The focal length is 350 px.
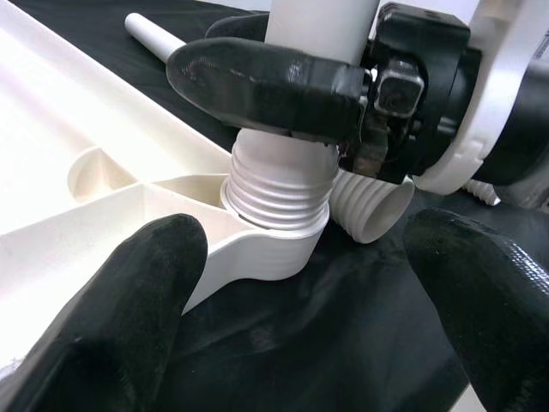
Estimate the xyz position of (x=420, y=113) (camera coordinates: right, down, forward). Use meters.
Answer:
(0.039, -0.026, 0.099)

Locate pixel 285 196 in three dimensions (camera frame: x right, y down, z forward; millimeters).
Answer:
(2, -3, 147)

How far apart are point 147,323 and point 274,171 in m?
0.089

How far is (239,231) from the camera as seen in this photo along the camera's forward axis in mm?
157

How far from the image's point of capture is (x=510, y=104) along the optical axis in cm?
9.3

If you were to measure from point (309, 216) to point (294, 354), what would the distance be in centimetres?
6.5

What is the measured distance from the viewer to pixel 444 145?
0.338 ft

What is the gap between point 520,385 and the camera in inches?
2.32

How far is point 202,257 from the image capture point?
0.095 meters

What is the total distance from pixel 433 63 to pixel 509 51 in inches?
0.74

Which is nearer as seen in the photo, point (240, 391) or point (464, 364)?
point (464, 364)

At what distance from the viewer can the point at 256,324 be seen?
172 mm

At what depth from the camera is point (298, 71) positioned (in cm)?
9.0

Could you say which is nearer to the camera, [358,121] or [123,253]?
[123,253]

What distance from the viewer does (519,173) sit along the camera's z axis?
10.6 centimetres

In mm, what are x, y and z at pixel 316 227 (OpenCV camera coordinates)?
(18, 11, 173)

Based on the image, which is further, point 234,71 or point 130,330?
point 234,71

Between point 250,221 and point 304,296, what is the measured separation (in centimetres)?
6.1

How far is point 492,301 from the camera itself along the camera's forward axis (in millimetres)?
66

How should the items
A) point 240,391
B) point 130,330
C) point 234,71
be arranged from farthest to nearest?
point 240,391 > point 234,71 > point 130,330

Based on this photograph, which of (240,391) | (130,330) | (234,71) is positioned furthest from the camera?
(240,391)

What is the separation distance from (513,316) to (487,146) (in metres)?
0.053

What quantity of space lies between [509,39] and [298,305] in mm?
145
